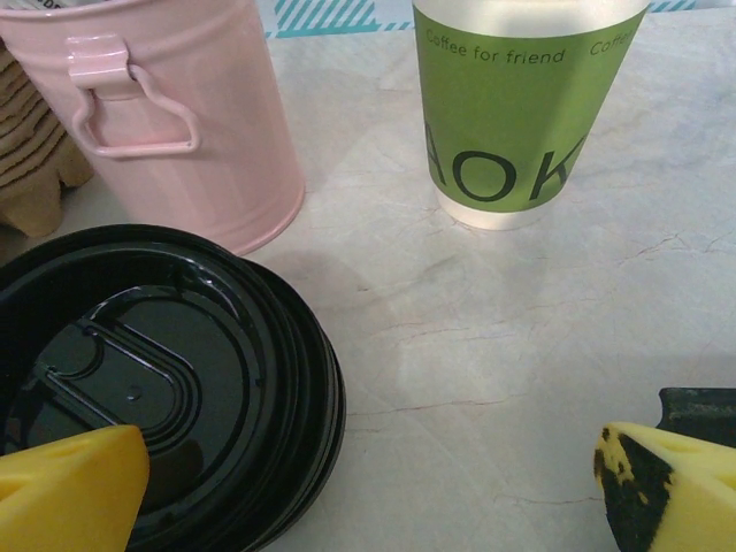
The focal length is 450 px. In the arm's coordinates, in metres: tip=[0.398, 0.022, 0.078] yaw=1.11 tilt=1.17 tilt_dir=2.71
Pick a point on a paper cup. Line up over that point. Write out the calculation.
Paper cup: pixel (518, 74)
Going straight down, the gripper lands at: (385, 523)
Error right in the image ≈ 0.050 m
Error up in the image ≈ 0.108 m
Image right, in the arm's axes = (cos(yaw), sin(yaw)) = (cos(1.11), sin(1.11)) = (0.445, 0.896)
Image up, in the arm's axes = (-sin(yaw), cos(yaw)) = (-0.896, 0.445)
Move = error right × image right + error up × image up = 0.050 × (0.445, 0.896) + 0.108 × (-0.896, 0.445) = (-0.075, 0.093) m
Target = tip + move = (0.398, 0.022) + (-0.075, 0.093) = (0.323, 0.115) m
Distance to move = √((-0.075)² + 0.093²) = 0.119 m
Lined up before moving (within 0.02 m)? 0.119 ≥ 0.02, so no
